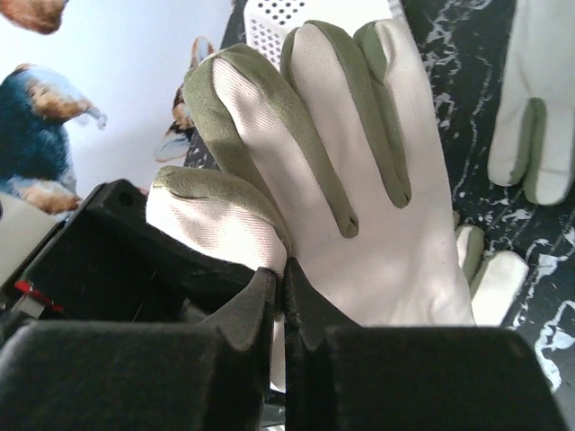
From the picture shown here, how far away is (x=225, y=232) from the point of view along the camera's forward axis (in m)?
0.127

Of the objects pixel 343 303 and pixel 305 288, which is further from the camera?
pixel 343 303

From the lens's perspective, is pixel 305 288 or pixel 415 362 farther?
pixel 305 288

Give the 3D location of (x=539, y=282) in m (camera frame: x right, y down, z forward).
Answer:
(0.219, 0.055, 0.303)

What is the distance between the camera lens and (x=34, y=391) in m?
0.030

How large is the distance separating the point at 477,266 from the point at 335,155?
25.0 centimetres

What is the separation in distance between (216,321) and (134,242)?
0.106 metres

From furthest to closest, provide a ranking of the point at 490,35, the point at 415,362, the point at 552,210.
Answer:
the point at 490,35
the point at 552,210
the point at 415,362

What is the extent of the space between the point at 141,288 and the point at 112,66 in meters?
0.663

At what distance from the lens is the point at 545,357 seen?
29.3cm

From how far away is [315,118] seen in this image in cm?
14.7

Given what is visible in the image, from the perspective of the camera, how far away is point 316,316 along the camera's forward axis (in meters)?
0.085

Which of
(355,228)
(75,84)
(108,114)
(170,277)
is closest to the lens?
(355,228)

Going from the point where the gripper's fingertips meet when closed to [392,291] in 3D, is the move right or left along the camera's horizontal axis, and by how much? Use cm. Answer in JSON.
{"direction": "right", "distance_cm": 5.5}

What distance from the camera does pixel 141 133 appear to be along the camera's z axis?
0.762 m

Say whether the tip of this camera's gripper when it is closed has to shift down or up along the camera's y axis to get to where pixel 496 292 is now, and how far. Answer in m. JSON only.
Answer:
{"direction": "down", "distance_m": 0.046}

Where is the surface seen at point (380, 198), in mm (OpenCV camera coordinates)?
(43, -10, 164)

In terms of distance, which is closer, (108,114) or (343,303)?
(343,303)

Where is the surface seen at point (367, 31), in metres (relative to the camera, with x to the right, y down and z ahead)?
(0.035, -0.082, 0.153)

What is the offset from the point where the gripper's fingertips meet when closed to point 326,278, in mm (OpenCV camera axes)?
(20, 8, 13)

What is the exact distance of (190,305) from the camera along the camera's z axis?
202mm

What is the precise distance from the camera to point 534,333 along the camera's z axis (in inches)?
11.83

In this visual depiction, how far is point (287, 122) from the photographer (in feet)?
0.453

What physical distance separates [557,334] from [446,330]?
341 millimetres

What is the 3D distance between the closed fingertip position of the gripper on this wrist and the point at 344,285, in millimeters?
36

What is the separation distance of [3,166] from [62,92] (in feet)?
0.553

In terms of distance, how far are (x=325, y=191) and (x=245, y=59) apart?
61 mm
